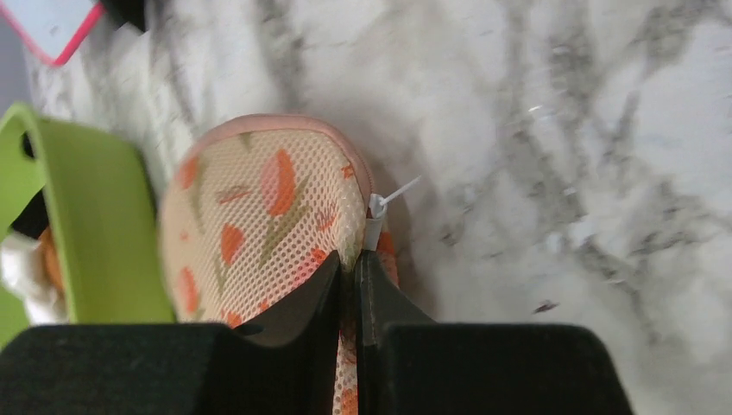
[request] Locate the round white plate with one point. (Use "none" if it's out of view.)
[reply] none
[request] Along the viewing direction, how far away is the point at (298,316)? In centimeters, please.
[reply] 8.2
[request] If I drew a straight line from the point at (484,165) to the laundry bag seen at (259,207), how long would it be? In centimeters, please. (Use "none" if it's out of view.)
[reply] 10.2
